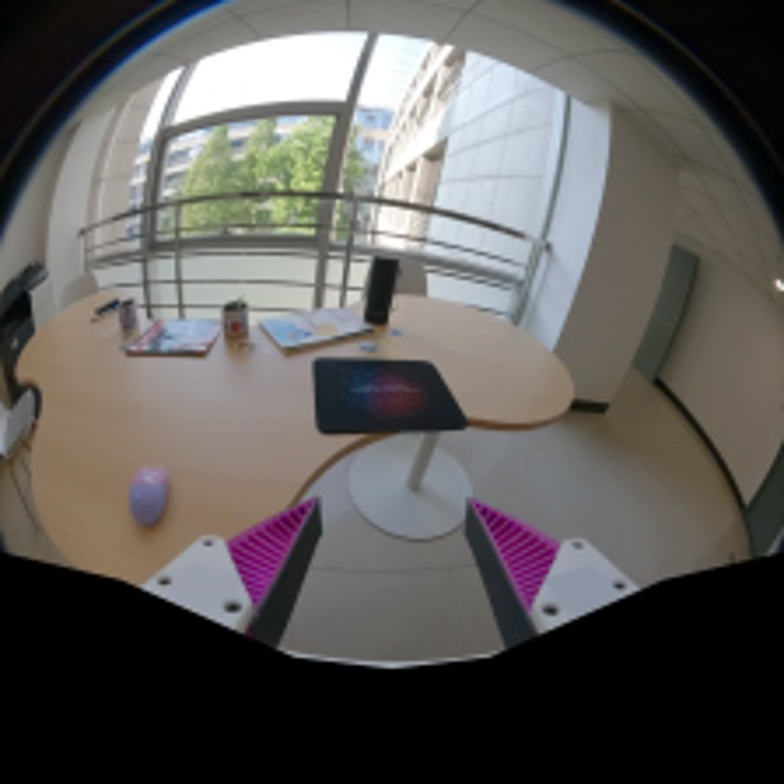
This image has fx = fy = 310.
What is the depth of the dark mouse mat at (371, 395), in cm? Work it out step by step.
True size ≈ 28.6 cm
Edges: (316, 395), (449, 395)
Size in the image = 449 − 316 = 133 px
Distance from the camera = focal length × true size ÷ size in the image = 310 × 28.6 ÷ 133 = 66.7 cm
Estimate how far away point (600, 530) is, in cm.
124.4
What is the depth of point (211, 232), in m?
1.67
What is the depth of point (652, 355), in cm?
321.8
